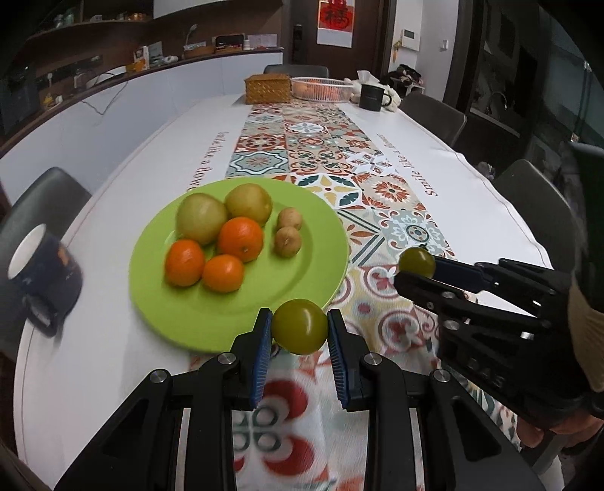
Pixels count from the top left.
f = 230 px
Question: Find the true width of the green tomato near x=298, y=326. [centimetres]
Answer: 2.8 cm

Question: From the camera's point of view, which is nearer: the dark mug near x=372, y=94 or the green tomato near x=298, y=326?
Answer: the green tomato

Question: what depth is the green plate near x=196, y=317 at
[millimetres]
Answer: 167 mm

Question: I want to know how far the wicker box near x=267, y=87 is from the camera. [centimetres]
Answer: 63.0 cm

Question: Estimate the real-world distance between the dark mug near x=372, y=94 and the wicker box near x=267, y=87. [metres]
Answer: 0.367 m

